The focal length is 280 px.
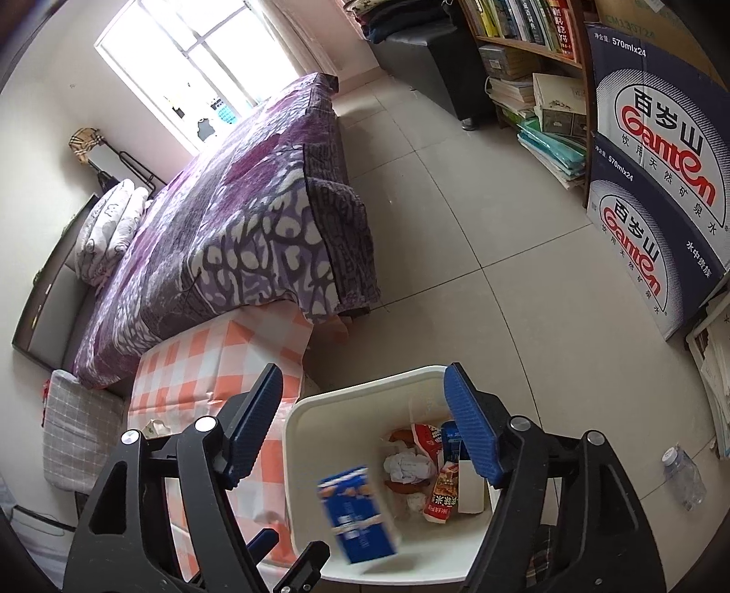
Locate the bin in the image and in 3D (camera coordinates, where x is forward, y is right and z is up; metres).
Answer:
[360, 397], at (0.292, -0.005, -0.107)

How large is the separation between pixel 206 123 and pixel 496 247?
3947 millimetres

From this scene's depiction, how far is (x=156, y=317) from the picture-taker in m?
0.538

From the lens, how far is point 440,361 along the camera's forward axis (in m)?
0.528

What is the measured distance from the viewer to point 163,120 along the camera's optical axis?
1626mm

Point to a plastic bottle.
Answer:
(685, 477)

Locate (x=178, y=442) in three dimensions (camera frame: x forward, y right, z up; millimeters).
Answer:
(60, -54, -42)

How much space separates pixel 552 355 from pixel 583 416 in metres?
0.134

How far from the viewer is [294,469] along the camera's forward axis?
0.277 metres

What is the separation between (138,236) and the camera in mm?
1250

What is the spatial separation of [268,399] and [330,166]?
0.540 meters

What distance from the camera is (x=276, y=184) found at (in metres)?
0.437

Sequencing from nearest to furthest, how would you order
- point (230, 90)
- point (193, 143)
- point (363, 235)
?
point (363, 235)
point (230, 90)
point (193, 143)

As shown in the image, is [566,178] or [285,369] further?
[566,178]

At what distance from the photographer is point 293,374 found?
0.397 m

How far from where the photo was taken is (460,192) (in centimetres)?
72.5

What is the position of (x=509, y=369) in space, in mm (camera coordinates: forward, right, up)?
(458, 265, -131)

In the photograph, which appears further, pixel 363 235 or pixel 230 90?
pixel 230 90

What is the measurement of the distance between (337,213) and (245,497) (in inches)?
17.60
